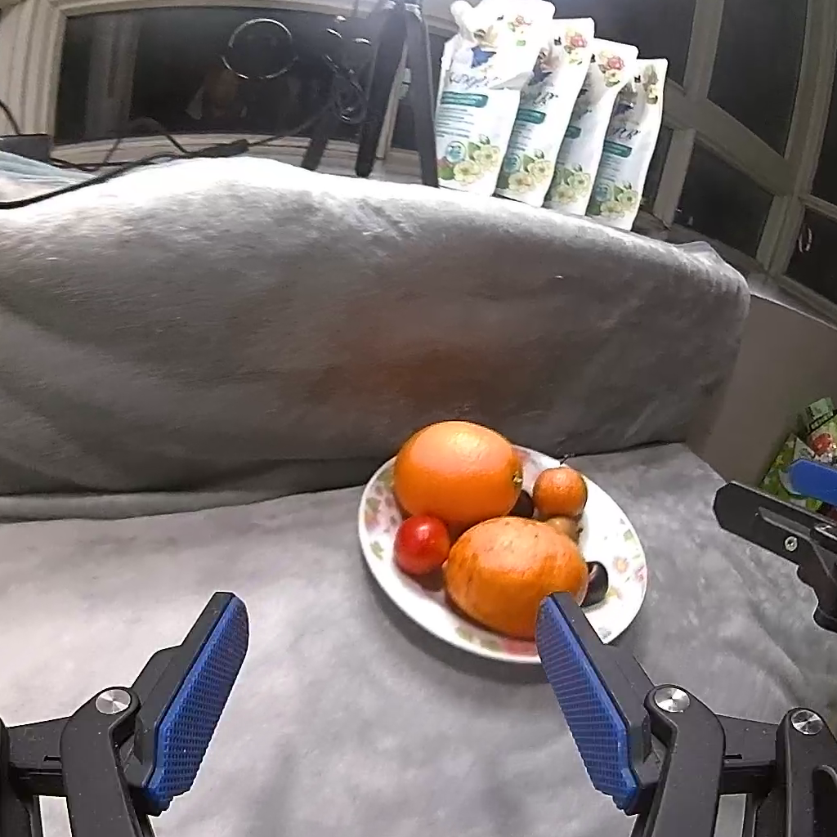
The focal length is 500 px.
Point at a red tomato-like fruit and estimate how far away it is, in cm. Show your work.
Position in the image: (422, 543)
Opposite edges: (422, 516), (422, 575)
Size in pixels = 575 − 516 = 59 px
Actual size ≈ 3.1 cm
Depth = focal length × actual size ÷ size in pixels = 500 × 3.1 ÷ 59 = 26.3 cm
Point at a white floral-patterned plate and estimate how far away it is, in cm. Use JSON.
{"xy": [608, 539], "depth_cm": 30.9}
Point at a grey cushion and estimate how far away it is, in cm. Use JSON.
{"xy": [249, 328], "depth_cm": 24.3}
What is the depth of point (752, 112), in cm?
100.6
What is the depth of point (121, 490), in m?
0.292
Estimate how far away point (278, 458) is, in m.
0.314
